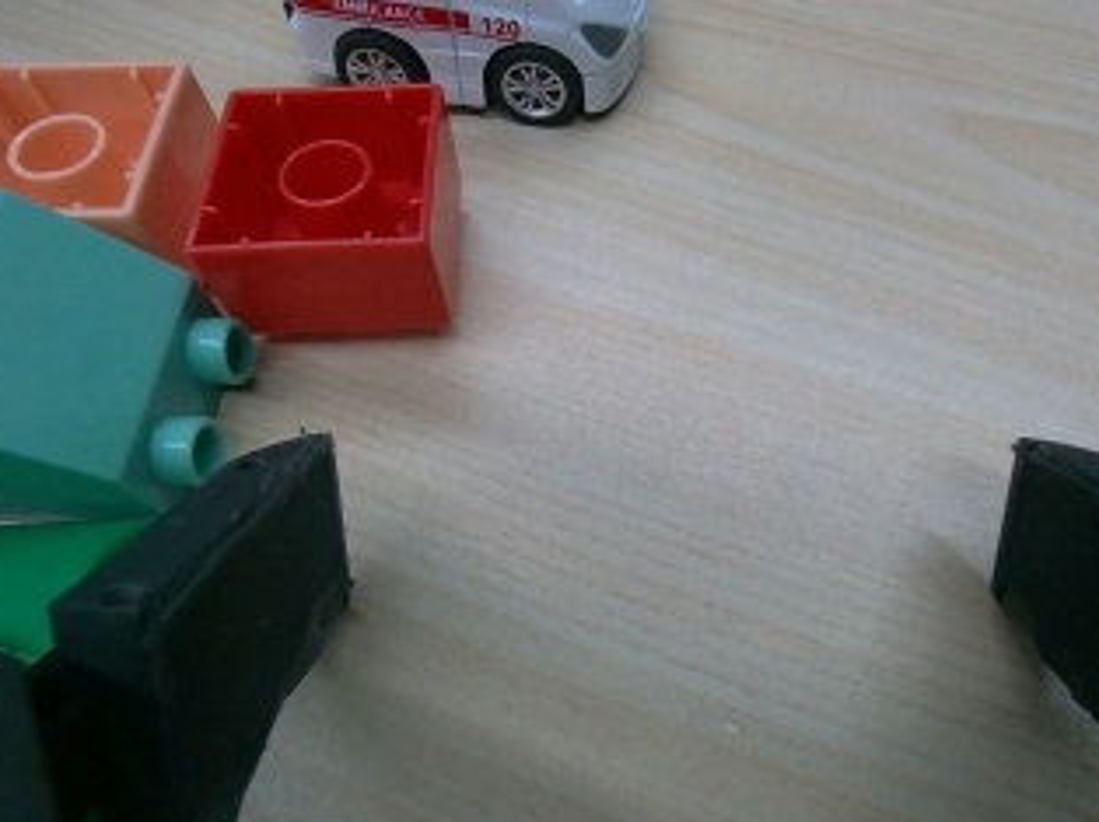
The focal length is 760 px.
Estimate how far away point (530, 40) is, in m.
0.128
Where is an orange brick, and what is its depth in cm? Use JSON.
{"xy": [64, 148], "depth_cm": 11.0}
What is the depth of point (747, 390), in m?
0.114
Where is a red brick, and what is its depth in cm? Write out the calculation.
Location: (327, 211)
Opposite edges: (320, 89), (320, 334)
Size in the image = 334 − 89 = 245 px
Actual size ≈ 3.6 cm
Distance = focal length × actual size ÷ size in the image = 760 × 3.6 ÷ 245 = 11.2 cm
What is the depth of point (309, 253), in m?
0.098
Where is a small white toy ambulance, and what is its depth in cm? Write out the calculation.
Location: (467, 43)
Opposite edges: (309, 62), (642, 62)
Size in the image = 642 − 309 = 333 px
Actual size ≈ 6.1 cm
Distance = focal length × actual size ÷ size in the image = 760 × 6.1 ÷ 333 = 13.9 cm
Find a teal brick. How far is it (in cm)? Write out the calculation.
Location: (29, 351)
Opposite edges: (59, 215), (59, 515)
Size in the image = 515 − 215 = 300 px
Actual size ≈ 3.8 cm
Distance = focal length × actual size ÷ size in the image = 760 × 3.8 ÷ 300 = 9.6 cm
